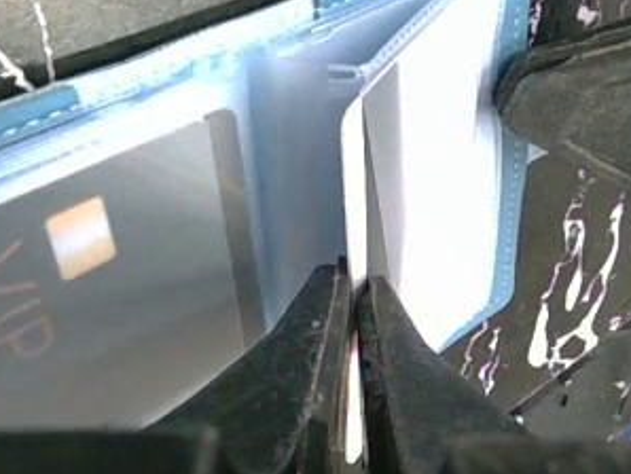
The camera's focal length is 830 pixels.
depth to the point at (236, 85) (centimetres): 14
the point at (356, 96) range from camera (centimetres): 14
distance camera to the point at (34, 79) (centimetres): 12
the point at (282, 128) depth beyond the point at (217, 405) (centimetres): 5
